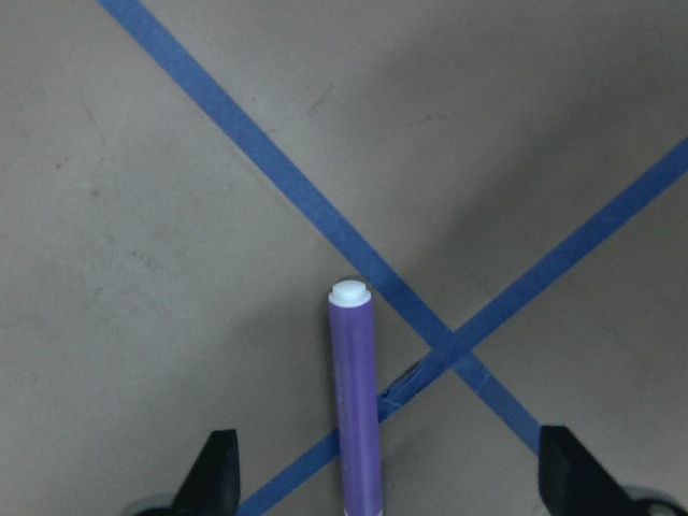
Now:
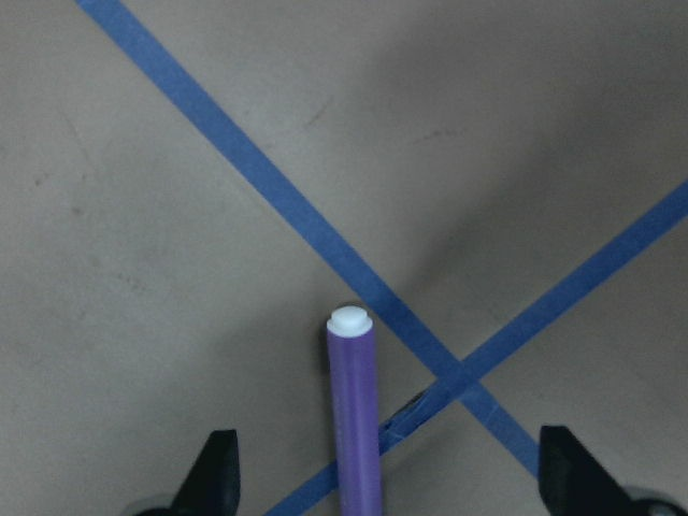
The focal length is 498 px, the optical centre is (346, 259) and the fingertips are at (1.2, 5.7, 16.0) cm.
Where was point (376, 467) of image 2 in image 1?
[376, 437]
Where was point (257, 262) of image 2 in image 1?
[263, 239]
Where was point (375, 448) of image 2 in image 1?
[375, 418]
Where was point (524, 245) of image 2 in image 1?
[511, 222]
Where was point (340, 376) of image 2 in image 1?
[341, 346]
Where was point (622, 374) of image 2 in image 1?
[605, 343]
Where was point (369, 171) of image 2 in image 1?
[366, 153]
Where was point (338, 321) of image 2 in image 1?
[338, 294]
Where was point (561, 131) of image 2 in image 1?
[547, 117]
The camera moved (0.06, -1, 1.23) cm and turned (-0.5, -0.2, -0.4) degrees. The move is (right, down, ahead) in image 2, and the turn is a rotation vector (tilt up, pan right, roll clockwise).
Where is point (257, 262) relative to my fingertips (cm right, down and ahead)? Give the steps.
In image 1: (263, 239)
Lens distortion: small
Corrected for the turn = (263, 239) rotated by (0.5, 0.2, 0.4) degrees = (265, 234)
Parallax in y = 234 - 262 = -28 px
Pixels from centre = 234 - 259 = -25 px
Depth = (focal length * move down - pixels from centre * move ahead) / parallax = (498 * (-1) - (-25) * 1.23) / (-28) = (-498 - (-30.75)) / (-28) = -467.25 / (-28) = 16.7 cm
Right of the camera = (x - centre x) * depth / focal length = (257 - 346) * 16.7 / 498 = -3.0 cm
Down from the camera = (y - centre y) * depth / focal length = (262 - 259) * 16.7 / 498 = 0.1 cm
Offset = (right, down, depth) - fingertips = (-3.0, 0.1, 16.7) - (1.2, 5.7, 16.0) = (-4.2, -5.6, 0.7) cm
Is that point where the fingertips would close? no
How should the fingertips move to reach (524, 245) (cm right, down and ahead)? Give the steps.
In image 1: (511, 222)
Lens distortion: small
Corrected for the turn = (511, 222) rotated by (0.5, 0.2, 0.4) degrees = (513, 219)
Parallax in y = 219 - 245 = -26 px
Pixels from centre = 219 - 259 = -40 px
Depth = (focal length * move down - pixels from centre * move ahead) / parallax = (498 * (-1) - (-40) * 1.23) / (-26) = (-498 - (-49.2)) / (-26) = -448.8 / (-26) = 17.3 cm
Right of the camera = (x - centre x) * depth / focal length = (524 - 346) * 17.3 / 498 = 6.2 cm
Down from the camera = (y - centre y) * depth / focal length = (245 - 259) * 17.3 / 498 = -0.5 cm
Offset = (right, down, depth) - fingertips = (6.2, -0.5, 17.3) - (1.2, 5.7, 16.0) = (5.0, -6.2, 1.3) cm
Is that point where the fingertips would close? no
